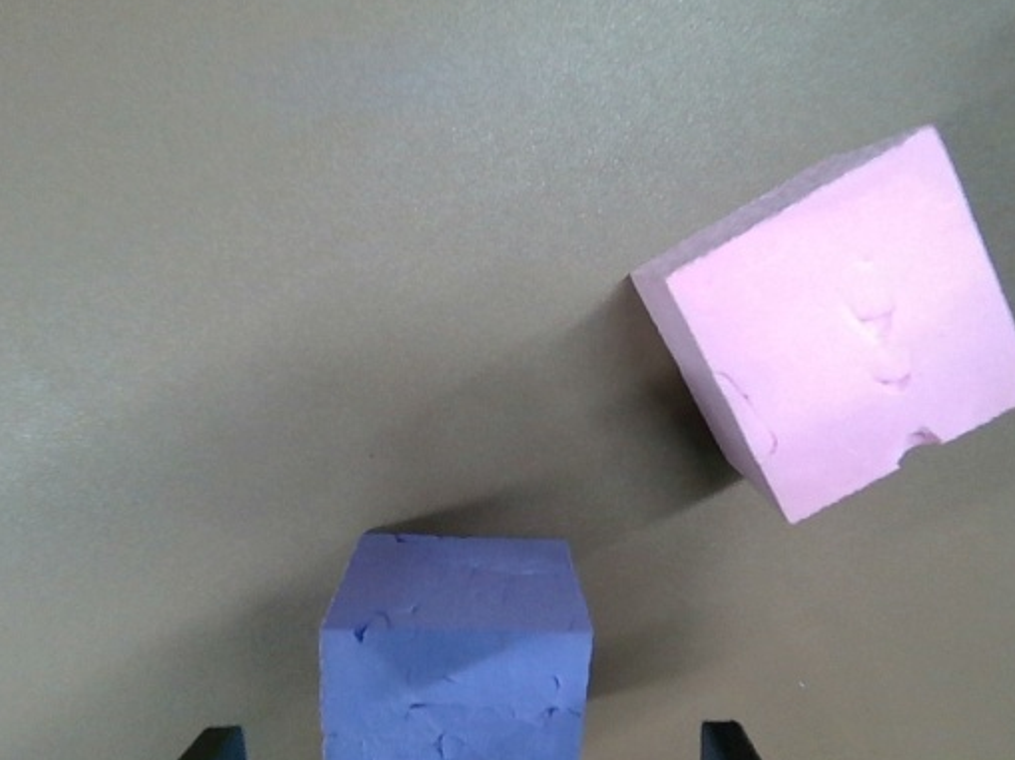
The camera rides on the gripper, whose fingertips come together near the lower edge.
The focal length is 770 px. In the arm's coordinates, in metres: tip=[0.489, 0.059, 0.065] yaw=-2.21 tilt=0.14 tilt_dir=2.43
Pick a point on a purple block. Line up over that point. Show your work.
Purple block: pixel (453, 689)
Spot straight below the gripper: (479, 697)
Offset right in the picture ~ -0.005 m
Offset up in the picture ~ 0.002 m
Picture right, in the arm's axes = (cos(yaw), sin(yaw)) = (cos(-2.21), sin(-2.21)) = (-0.597, -0.803)
Picture up, in the arm's axes = (-sin(yaw), cos(yaw)) = (0.803, -0.597)
Move = offset right * picture right + offset up * picture up = -0.005 * (-0.597, -0.803) + 0.002 * (0.803, -0.597) = (0.005, 0.003) m
New position = tip + move = (0.489, 0.059) + (0.005, 0.003) = (0.494, 0.062) m
Distance to move = sqrt(0.005**2 + 0.003**2) = 0.006 m
Lined up before the move (within 0.02 m)? 0.006 < 0.02, so yes
